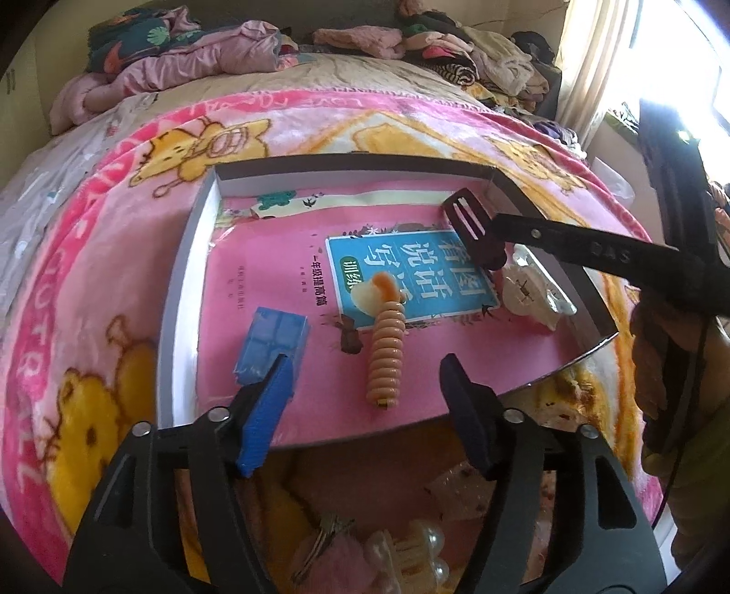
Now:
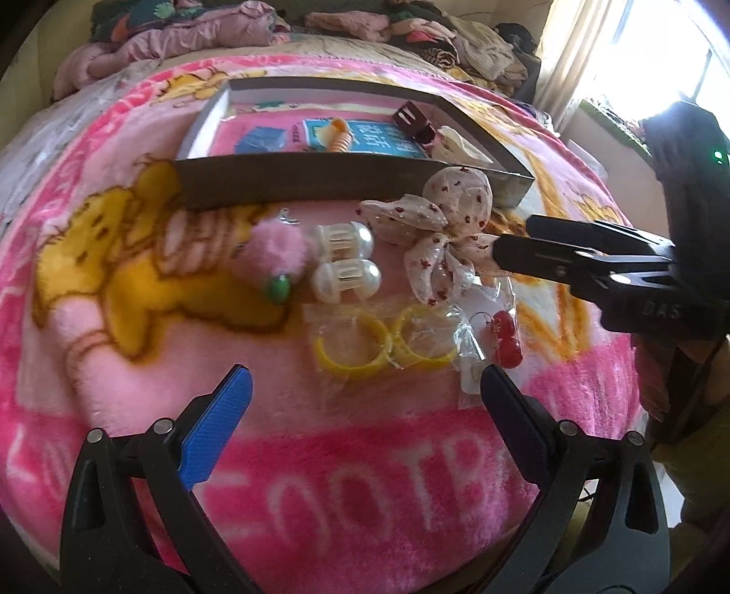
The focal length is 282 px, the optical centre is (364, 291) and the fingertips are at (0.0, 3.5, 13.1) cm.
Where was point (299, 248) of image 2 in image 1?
[367, 581]
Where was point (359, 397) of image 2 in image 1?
out of view
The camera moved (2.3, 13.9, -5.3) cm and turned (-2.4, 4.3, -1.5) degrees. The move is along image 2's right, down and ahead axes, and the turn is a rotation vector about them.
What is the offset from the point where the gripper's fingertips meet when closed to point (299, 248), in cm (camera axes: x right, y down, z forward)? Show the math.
Match in image 1: (367, 581)
Lens distortion: too large to triangulate
Depth by eye ≈ 12.8 cm
Right of the camera = (x - centre x) · depth / focal length = (299 - 364) · 12.8 / 282 = -3.0 cm
Down from the camera = (y - centre y) · depth / focal length = (248 - 291) · 12.8 / 282 = -2.0 cm
Offset = (right, down, depth) - fingertips = (-3.0, -2.0, 12.8) - (0.0, 3.5, 13.1) = (-3.0, -5.5, -0.3) cm
Between the fingers? no
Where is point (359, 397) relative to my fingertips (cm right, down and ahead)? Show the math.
Match in image 1: out of view, so can't triangulate
Depth by eye ≈ 12.7 cm
Right of the camera ≈ -0.2 cm
Down from the camera ≈ 5.0 cm
Offset = (right, down, depth) - fingertips = (-0.2, 5.0, 12.7) - (0.0, 3.5, 13.1) = (-0.2, 1.5, -0.4) cm
Between the fingers? maybe
